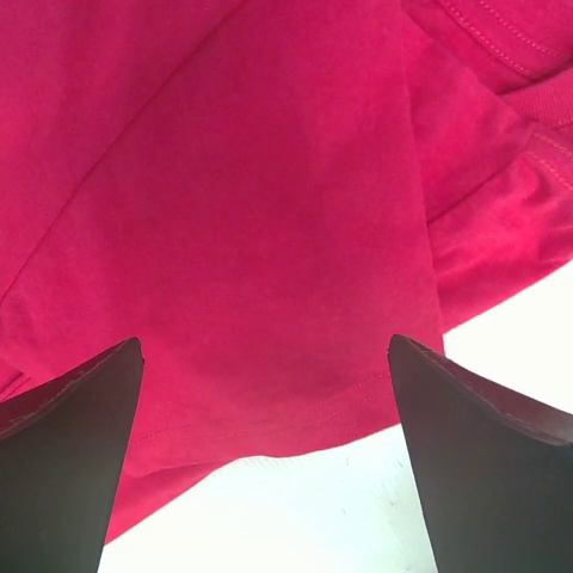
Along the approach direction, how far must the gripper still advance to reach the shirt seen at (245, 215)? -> 57mm.
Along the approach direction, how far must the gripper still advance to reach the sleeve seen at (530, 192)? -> 53mm.
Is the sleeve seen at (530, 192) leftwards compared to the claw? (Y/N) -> N.
